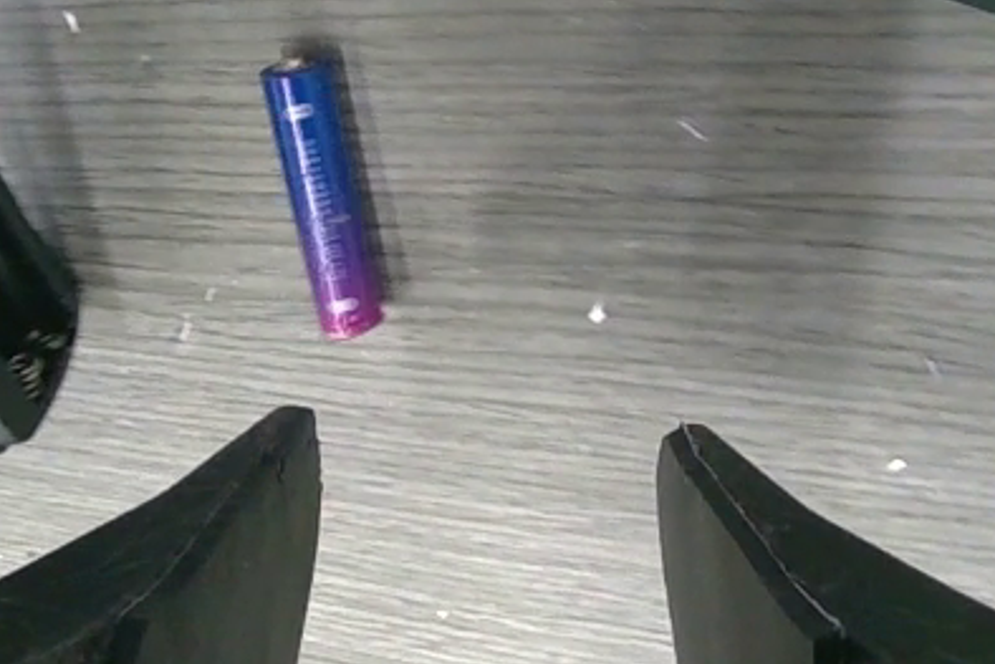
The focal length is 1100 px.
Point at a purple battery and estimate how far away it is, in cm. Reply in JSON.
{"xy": [299, 77], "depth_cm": 15.7}
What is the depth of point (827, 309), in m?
0.153
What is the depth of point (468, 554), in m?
0.201
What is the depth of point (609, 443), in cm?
17.8
